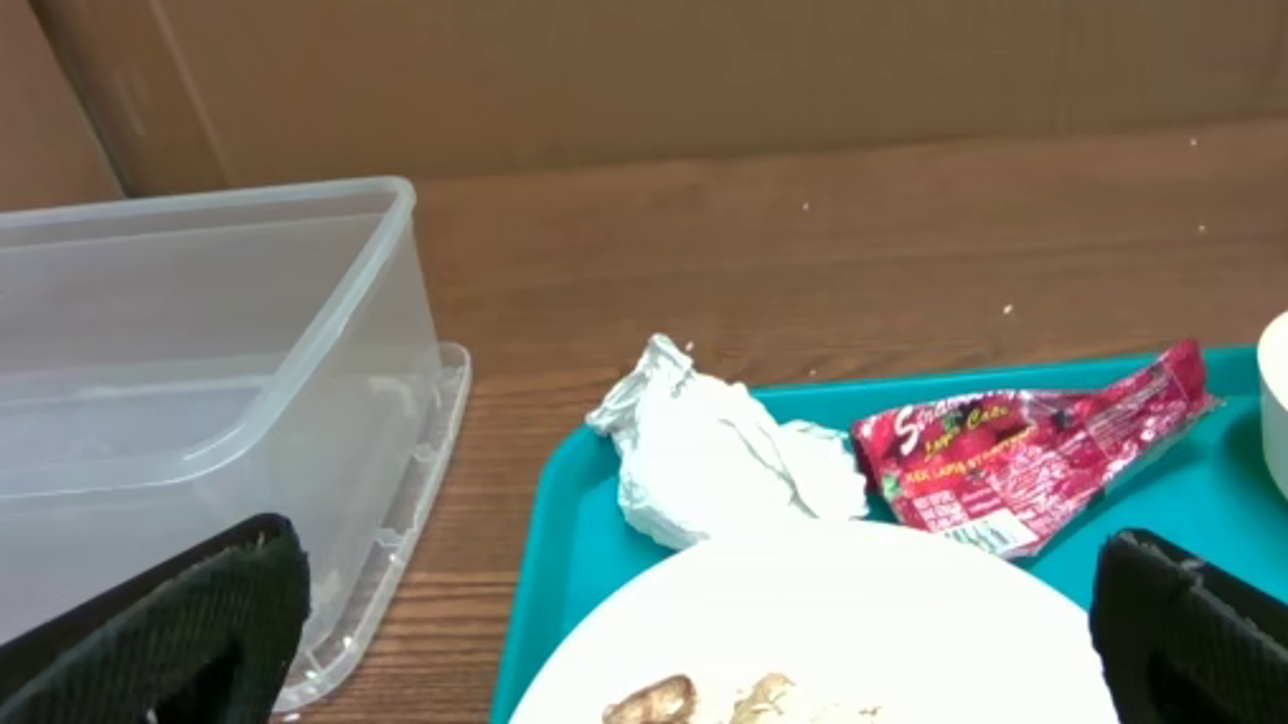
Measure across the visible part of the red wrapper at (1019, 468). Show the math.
Real size ≈ 11.3 cm
Edges: (886, 499), (1185, 430)
Apparent size = √((1185 − 886)² + (499 − 430)²) = 307 px
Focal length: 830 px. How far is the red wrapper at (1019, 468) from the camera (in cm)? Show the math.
Depth = focal length × real size / apparent size = 830 × 11.3 / 307 = 30.6 cm
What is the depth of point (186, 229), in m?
0.378
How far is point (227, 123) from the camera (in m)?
0.639
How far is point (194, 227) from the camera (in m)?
0.379
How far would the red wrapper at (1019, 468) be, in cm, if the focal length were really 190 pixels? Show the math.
Depth = focal length × real size / apparent size = 190 × 11.3 / 307 = 7.0 cm
